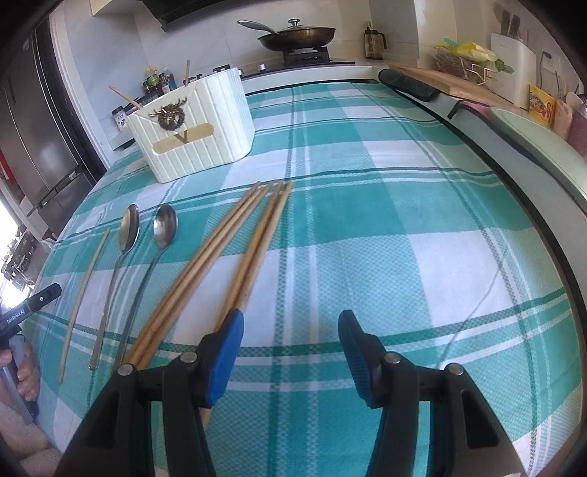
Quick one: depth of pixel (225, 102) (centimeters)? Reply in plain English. In this image, the depth of pixel (225, 102) is roughly 22.1 cm.
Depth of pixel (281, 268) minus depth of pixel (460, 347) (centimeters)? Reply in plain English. Relative to the camera, pixel (281, 268) is deeper than pixel (460, 347) by 6.4 cm.
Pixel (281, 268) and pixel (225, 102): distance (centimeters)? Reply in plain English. Measured point to point, pixel (281, 268) and pixel (225, 102) are 21.6 cm apart.
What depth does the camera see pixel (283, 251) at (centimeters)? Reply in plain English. Along the camera's viewing axis, pixel (283, 251) is 17.4 cm out.
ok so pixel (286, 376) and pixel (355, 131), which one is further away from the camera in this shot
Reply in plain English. Of pixel (286, 376) and pixel (355, 131), the more remote from the camera is pixel (355, 131).
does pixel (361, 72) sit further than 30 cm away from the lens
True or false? true
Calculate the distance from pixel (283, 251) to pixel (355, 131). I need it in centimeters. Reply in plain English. Measured in 3D, the distance from pixel (283, 251) to pixel (355, 131) is 23.4 cm.
